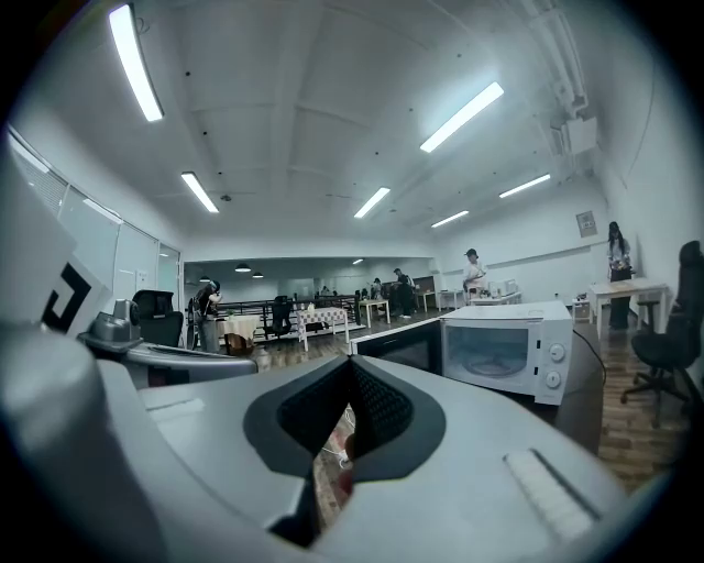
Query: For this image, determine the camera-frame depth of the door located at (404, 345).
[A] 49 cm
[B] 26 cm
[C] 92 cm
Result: A
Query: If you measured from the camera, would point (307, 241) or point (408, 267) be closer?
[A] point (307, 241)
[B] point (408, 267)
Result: A
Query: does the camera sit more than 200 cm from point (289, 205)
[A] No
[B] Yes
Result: B
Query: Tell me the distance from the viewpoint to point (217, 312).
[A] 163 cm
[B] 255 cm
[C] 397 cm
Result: B
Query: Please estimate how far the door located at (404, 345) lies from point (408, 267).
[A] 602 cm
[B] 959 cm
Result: A
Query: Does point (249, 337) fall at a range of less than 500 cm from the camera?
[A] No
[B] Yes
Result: B
